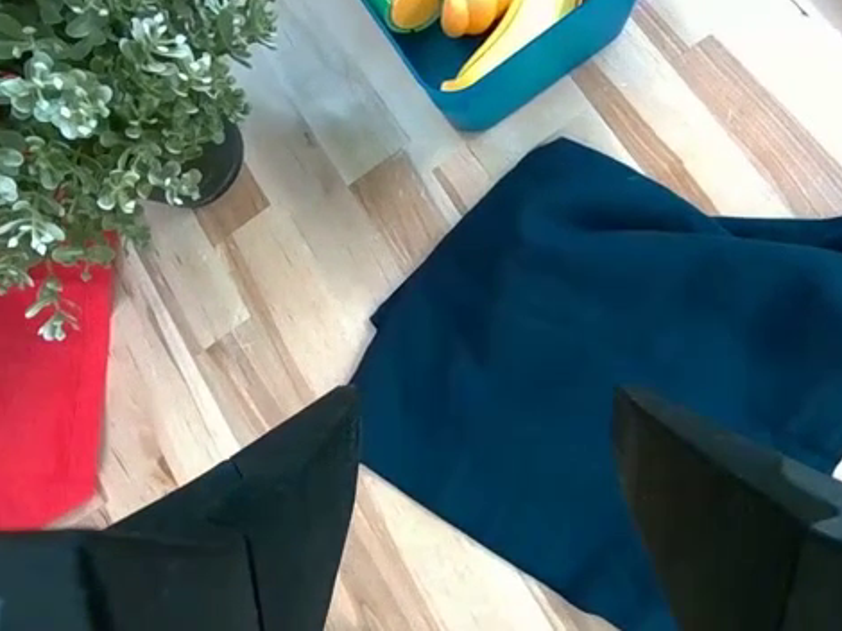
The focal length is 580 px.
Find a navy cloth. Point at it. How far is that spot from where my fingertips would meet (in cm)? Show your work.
Where the fingertips would meet: pixel (494, 409), depth ≈ 10.9 cm
Navy cloth: pixel (678, 346), depth ≈ 27.7 cm
Ahead = object depth − fingertip depth = 27.7 − 10.9 = 16.8 cm
Right of the fingertips ≈ 10.4 cm
Down from the fingertips ≈ -0.1 cm
Distance = √(ahead² + right² + down²) = √(16.8² + 10.4² + (-0.1)²) = 19.8 cm
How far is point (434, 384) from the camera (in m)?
0.304
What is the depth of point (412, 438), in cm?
30.7
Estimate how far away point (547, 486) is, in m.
0.290
